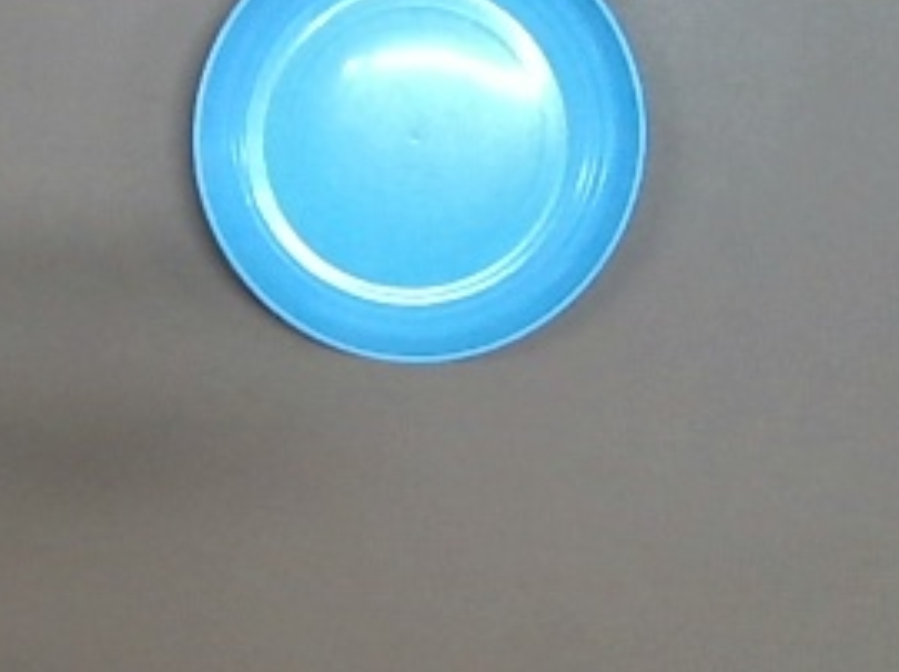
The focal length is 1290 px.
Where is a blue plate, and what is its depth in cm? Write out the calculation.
Location: (421, 108)
Endpoints: (194, 136), (644, 136)
Apparent span = 644 - 194 = 450 px
Physical span ~ 19.7 cm
Distance from the camera = focal length * physical span / apparent span = 1290 * 19.7 / 450 = 56.5 cm
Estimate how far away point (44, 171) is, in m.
0.589
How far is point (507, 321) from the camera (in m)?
0.580
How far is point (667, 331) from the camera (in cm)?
59.8
